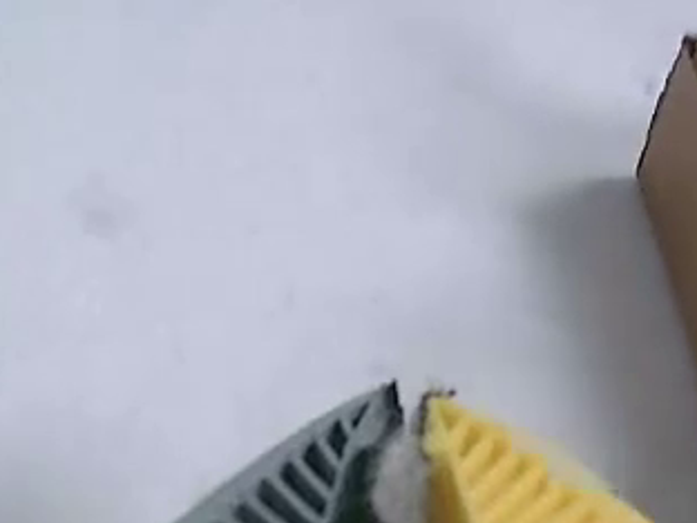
Question: Compare point (296, 403) with point (94, 112): which one is closer to the camera?
Answer: Point (296, 403).

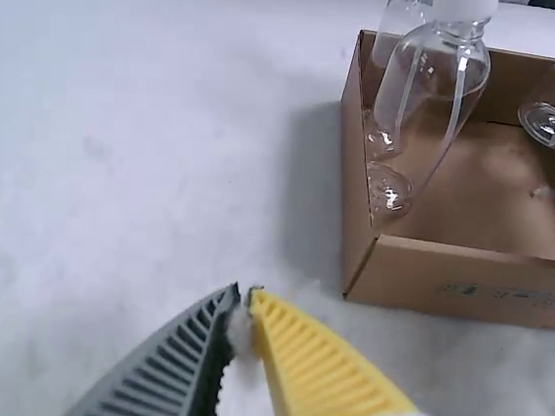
Question: Compare point (56, 33) with point (142, 149): which one is closer to the camera?
Answer: Point (142, 149).

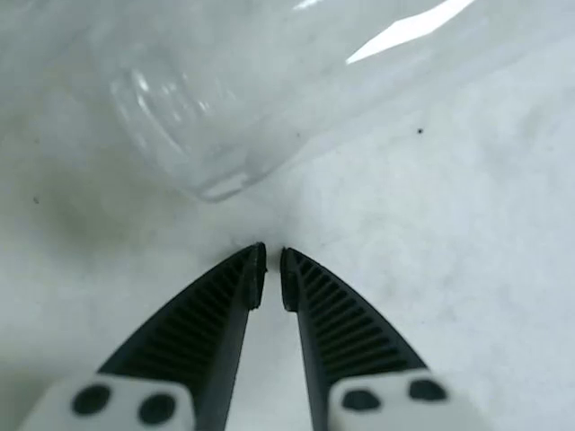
Question: Compare point (377, 323) with point (30, 205): which one is closer to the camera?
Answer: Point (377, 323).

